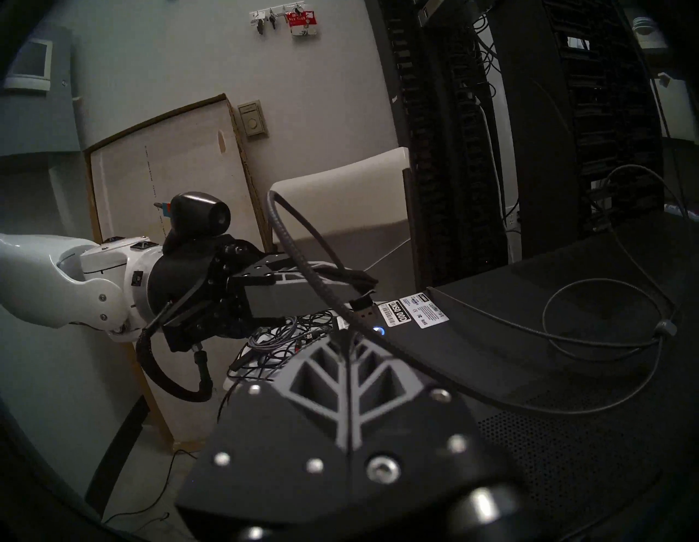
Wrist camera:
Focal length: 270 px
point (519, 195) distance from point (250, 204) (m): 0.794
measured depth of point (519, 195) (m): 0.462
depth of point (298, 32) (m): 0.863
viewer distance to point (329, 167) (m): 1.031
spatial distance point (460, 296) to point (415, 423) (m): 0.257
distance camera to point (415, 423) (m): 0.063
3D dist point (329, 167) to point (298, 32) (m): 0.515
